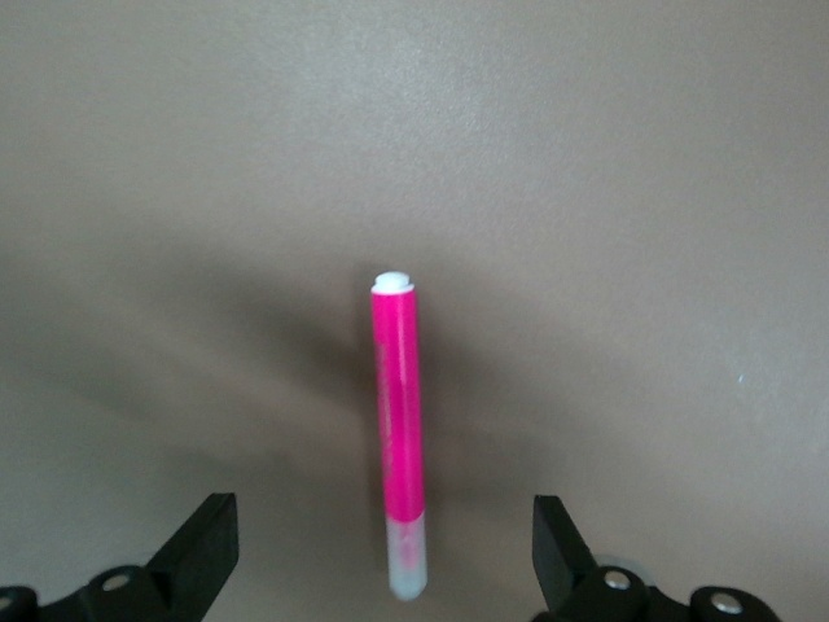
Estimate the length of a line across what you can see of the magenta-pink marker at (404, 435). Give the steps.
True span ≈ 1.5 cm
Edge pixels: (381, 436), (420, 435)
Apparent span = √((420 − 381)² + (436 − 435)²) = 39 px
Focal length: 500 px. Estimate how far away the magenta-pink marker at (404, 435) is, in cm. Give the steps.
Depth = focal length × true span / apparent span = 500 × 1.5 / 39 = 19.2 cm
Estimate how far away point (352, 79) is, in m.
0.173
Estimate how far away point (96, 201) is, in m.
0.179
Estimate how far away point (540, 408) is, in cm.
20.3
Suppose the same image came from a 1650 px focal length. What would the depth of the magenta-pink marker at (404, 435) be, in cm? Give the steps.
Depth = focal length × true span / apparent span = 1650 × 1.5 / 39 = 63.5 cm
